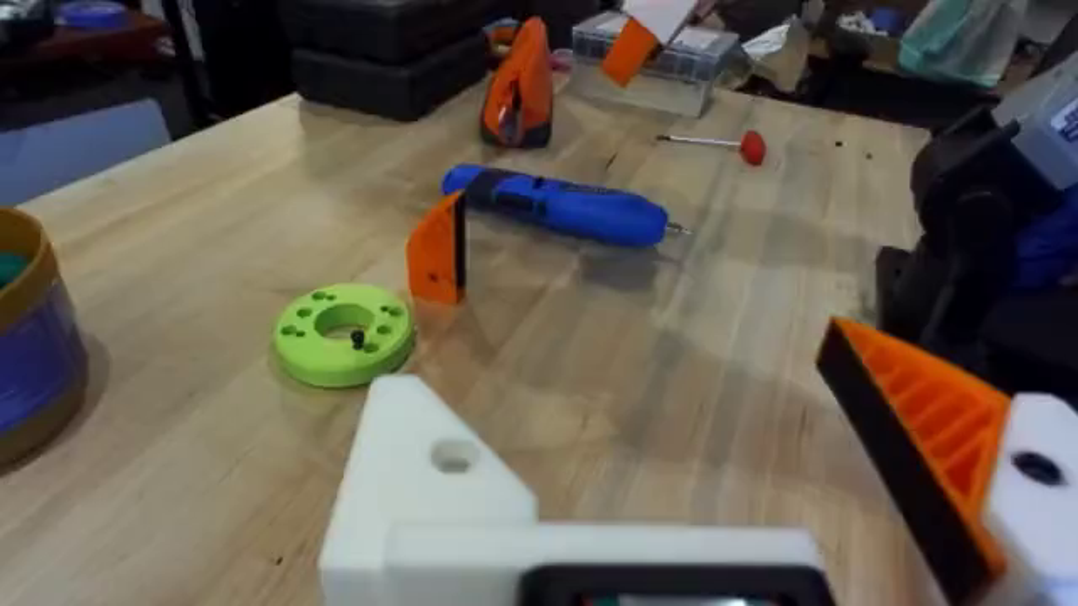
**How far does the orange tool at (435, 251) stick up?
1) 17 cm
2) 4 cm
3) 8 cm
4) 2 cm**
3

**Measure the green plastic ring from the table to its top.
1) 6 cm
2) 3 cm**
2

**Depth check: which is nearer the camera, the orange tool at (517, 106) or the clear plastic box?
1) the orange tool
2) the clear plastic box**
1

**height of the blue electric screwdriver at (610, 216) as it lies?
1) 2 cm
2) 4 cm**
2

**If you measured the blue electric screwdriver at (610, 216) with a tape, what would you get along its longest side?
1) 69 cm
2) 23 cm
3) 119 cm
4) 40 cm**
2

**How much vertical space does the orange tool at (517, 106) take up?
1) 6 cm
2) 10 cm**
2

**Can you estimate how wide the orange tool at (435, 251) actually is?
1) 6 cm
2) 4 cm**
2

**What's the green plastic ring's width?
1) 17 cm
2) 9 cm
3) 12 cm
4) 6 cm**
2

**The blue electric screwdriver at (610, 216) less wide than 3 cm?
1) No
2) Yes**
1

